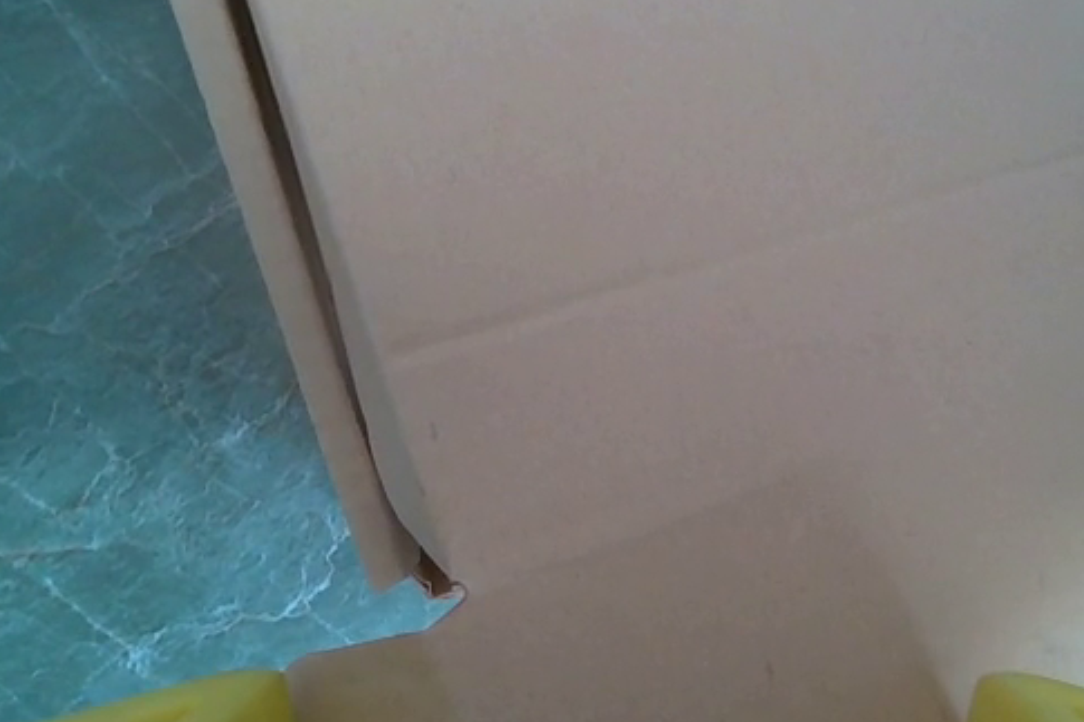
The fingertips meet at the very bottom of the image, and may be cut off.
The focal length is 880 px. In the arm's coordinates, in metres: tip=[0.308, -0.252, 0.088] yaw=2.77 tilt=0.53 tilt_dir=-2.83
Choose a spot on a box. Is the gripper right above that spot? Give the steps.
Box: at (803, 255)
Where the gripper would land: (628, 711)
Gap right in the picture ≈ 0.024 m
Gap up in the picture ≈ 0.048 m
Picture right, in the arm's axes = (cos(yaw), sin(yaw)) = (cos(2.77), sin(2.77)) = (-0.932, 0.363)
Picture up, in the arm's axes = (-sin(yaw), cos(yaw)) = (-0.363, -0.932)
Move = gap right * picture right + gap up * picture up = 0.024 * (-0.932, 0.363) + 0.048 * (-0.363, -0.932) = (-0.040, -0.036) m
New position = tip + move = (0.308, -0.252) + (-0.040, -0.036) = (0.268, -0.288) m
Length of the move = sqrt((-0.040)^2 + (-0.036)^2) = 0.054 m
Lined up (within 0.02 m)? 0.054 >= 0.02, so no
